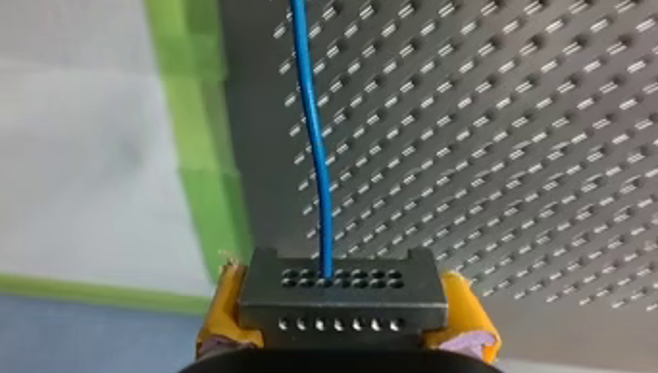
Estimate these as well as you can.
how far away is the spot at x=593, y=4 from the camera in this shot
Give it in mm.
Its depth is about 271 mm.
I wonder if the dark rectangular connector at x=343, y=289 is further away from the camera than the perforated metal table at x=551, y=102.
No
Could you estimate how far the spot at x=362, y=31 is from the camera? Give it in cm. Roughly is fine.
Close to 31 cm.
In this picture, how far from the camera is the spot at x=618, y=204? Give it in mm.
About 327 mm from the camera.
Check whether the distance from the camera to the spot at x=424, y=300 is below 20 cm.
Yes
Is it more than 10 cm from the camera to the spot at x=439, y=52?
Yes
